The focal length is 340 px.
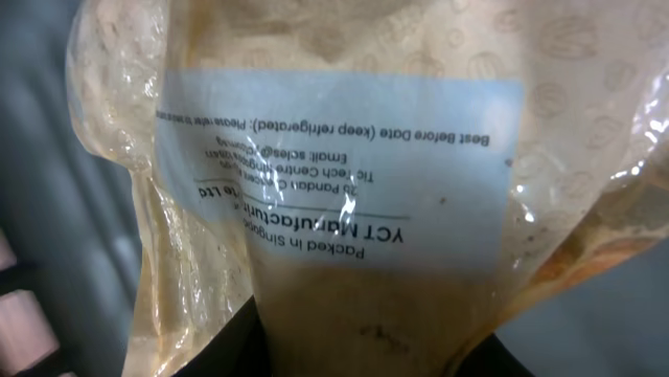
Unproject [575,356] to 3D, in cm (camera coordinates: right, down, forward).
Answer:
(9.3, 6.5, 13.0)

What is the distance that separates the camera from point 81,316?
7.21 inches

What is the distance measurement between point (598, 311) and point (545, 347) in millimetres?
24

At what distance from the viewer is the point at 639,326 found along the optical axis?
0.414 feet

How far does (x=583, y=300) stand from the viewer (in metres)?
0.127

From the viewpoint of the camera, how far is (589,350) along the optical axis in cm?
13.0

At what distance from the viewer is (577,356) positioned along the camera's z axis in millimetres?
130

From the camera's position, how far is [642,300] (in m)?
0.124

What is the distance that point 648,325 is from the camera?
4.95 inches

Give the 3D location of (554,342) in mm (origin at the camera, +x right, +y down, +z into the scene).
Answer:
(85, 59, 130)

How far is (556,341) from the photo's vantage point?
0.426ft

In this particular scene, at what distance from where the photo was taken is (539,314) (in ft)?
0.426

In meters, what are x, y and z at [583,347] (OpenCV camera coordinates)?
(0.096, 0.061, 0.130)
